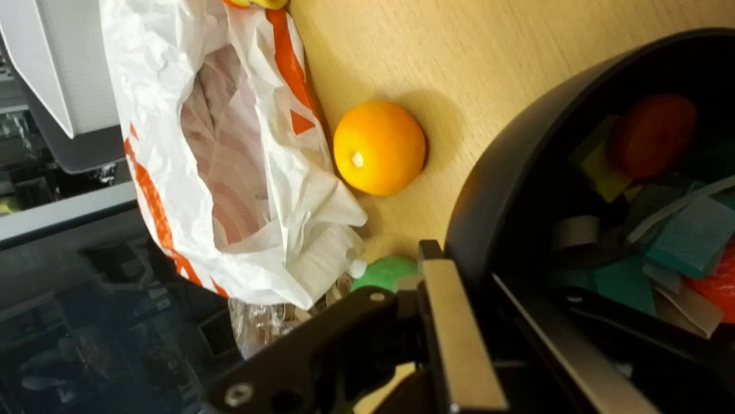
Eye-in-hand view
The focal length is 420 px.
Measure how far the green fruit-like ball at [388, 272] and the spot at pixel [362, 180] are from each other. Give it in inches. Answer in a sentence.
Between the green fruit-like ball at [388, 272] and the spot at pixel [362, 180], the distance is 3.4 in.
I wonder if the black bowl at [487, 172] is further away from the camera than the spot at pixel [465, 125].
no
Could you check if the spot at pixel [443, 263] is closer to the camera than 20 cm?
yes
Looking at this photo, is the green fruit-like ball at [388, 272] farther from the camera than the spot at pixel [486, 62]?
yes
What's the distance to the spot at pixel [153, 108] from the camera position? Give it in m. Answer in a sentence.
From the viewpoint of this photo, the spot at pixel [153, 108] is 0.455 m away.
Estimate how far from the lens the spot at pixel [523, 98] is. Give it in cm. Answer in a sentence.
Along the camera's viewing axis, the spot at pixel [523, 98] is 27.8 cm out.
